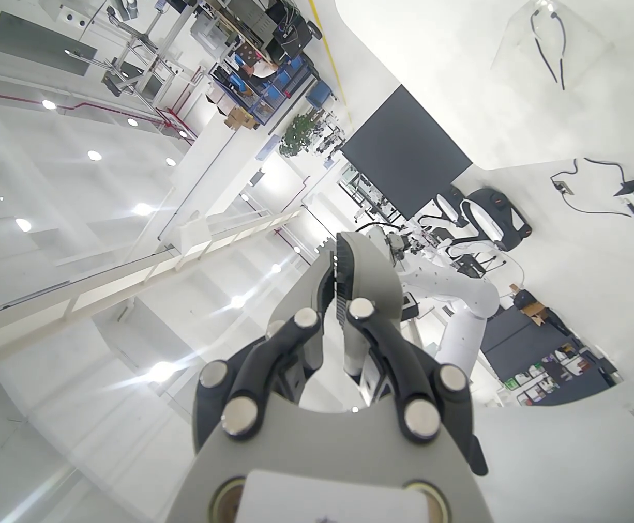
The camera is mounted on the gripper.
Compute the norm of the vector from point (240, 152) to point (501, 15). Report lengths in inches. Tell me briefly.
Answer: I get 204.5 in.
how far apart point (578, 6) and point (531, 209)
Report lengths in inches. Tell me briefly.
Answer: It's about 104.5 in.
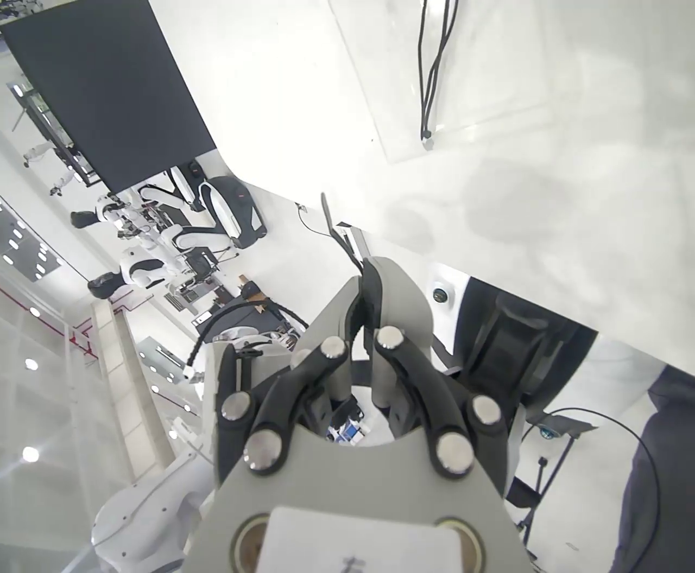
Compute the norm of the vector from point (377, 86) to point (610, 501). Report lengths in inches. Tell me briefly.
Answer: I get 89.3 in.
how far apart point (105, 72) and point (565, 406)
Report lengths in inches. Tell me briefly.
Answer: It's about 83.0 in.
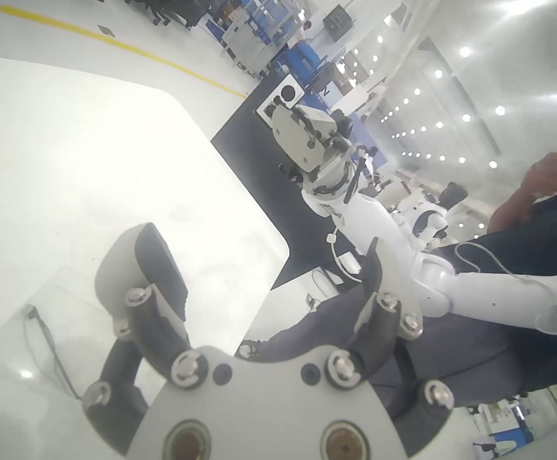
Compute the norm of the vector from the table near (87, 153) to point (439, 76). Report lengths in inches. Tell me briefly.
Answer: I get 266.2 in.
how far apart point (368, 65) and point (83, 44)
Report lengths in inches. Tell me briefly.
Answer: It's about 262.1 in.
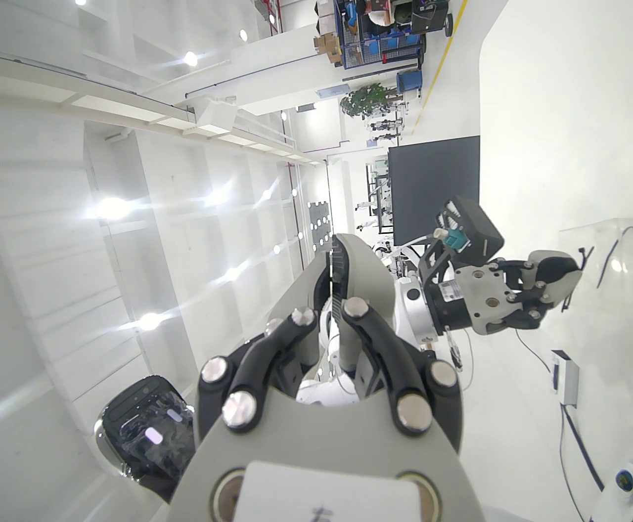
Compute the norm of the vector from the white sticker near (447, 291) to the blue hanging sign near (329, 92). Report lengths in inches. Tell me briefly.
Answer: I get 221.3 in.
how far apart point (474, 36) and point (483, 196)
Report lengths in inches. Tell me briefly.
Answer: It's about 110.4 in.
